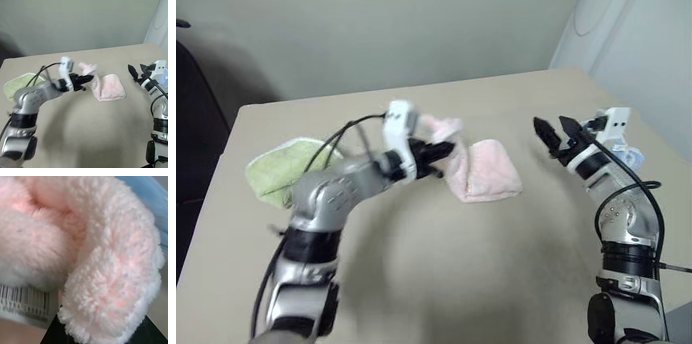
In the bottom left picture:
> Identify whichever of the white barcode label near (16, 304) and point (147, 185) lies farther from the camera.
Point (147, 185)
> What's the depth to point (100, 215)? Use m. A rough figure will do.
0.07 m
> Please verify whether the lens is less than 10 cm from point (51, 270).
Yes
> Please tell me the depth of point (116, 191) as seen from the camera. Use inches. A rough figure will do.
3 in
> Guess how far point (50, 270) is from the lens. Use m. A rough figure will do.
0.08 m
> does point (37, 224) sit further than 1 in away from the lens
Yes
